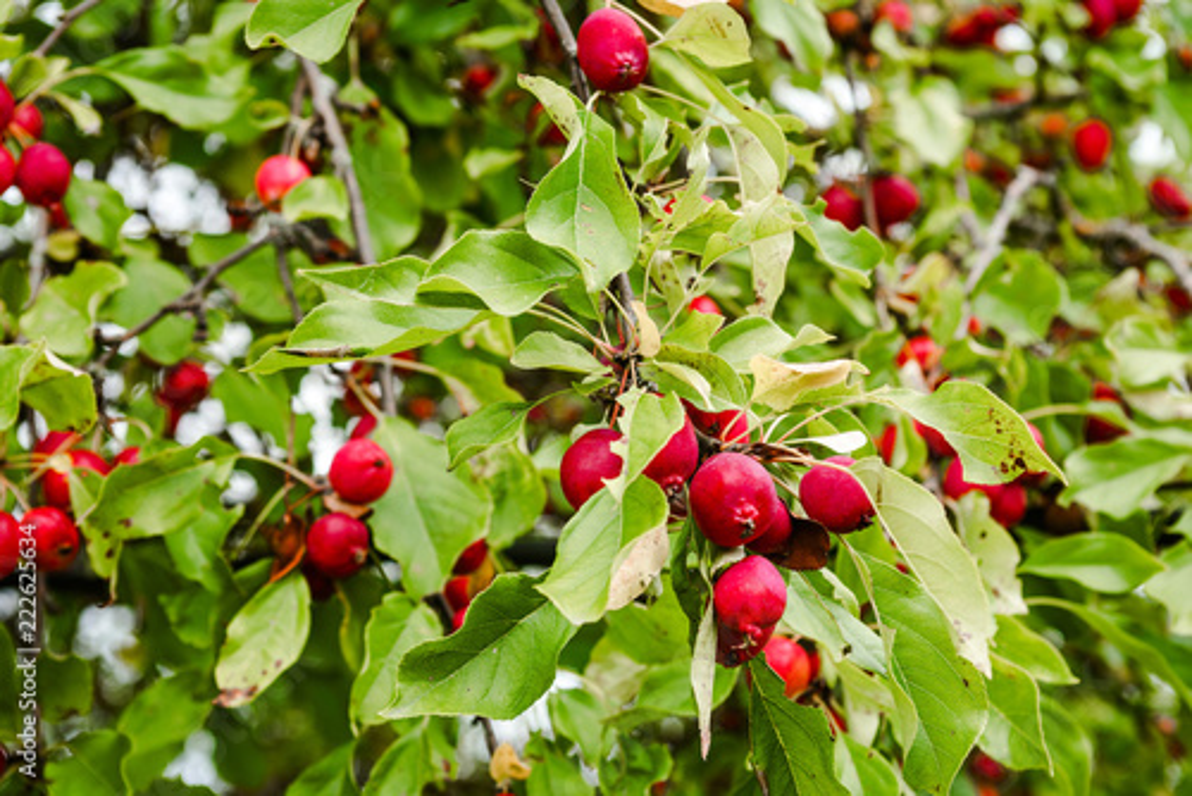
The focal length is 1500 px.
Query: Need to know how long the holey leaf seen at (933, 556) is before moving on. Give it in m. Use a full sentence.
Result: Measured along its longest side, the holey leaf seen at (933, 556) is about 0.065 m.
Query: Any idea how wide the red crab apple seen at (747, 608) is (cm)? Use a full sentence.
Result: A grasp on the red crab apple seen at (747, 608) requires a jaw opening of about 1.7 cm.
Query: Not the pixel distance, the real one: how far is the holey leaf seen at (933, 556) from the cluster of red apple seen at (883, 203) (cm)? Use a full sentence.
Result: The holey leaf seen at (933, 556) and the cluster of red apple seen at (883, 203) sit about 37.6 cm from each other.
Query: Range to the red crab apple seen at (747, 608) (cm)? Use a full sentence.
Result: The z-distance from the camera to the red crab apple seen at (747, 608) is 36.4 cm.
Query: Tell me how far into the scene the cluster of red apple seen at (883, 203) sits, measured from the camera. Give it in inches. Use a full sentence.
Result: Seen from the camera, the cluster of red apple seen at (883, 203) lies at a depth of 29.2 in.
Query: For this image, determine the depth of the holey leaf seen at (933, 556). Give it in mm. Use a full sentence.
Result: The holey leaf seen at (933, 556) sits 397 mm from the camera.
